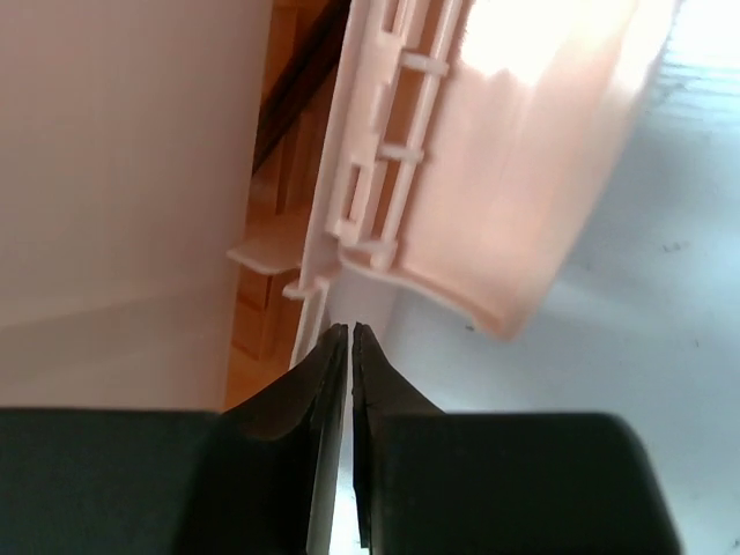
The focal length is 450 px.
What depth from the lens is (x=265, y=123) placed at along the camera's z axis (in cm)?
23.9

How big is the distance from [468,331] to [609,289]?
67mm

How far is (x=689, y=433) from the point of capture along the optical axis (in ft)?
0.620

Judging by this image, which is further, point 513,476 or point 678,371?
point 678,371

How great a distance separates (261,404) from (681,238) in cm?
16.7

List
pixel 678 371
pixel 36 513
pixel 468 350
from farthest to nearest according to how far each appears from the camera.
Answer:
pixel 468 350 → pixel 678 371 → pixel 36 513

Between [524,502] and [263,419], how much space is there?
0.053 m

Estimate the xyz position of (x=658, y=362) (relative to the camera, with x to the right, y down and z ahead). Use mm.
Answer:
(120, 32, 186)

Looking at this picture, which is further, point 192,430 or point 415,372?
point 415,372

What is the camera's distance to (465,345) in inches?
8.99

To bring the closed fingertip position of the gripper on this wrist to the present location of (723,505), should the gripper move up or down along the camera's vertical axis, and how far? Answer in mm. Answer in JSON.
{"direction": "down", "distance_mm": 78}

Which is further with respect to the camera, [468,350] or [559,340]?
[468,350]

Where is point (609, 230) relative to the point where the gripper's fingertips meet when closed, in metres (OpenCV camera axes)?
(0.102, -0.038, 0.030)

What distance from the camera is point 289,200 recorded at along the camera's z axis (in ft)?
0.811

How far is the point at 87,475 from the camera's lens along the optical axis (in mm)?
31

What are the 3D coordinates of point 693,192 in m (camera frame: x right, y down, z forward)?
(0.117, -0.033, 0.163)

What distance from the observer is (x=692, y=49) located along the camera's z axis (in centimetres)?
15.1

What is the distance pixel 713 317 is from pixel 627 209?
52mm

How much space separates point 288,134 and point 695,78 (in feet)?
0.574

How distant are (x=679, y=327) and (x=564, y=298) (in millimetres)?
44

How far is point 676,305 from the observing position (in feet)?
0.579

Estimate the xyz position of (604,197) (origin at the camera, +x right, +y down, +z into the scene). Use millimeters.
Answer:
(92, -34, 177)

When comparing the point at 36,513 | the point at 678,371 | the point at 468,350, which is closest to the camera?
the point at 36,513

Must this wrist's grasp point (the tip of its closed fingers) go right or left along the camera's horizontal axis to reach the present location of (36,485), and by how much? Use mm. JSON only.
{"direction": "left", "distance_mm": 17}

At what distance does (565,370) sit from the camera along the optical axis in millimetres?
207

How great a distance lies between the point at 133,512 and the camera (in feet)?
0.097

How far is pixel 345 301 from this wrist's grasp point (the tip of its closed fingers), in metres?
0.107
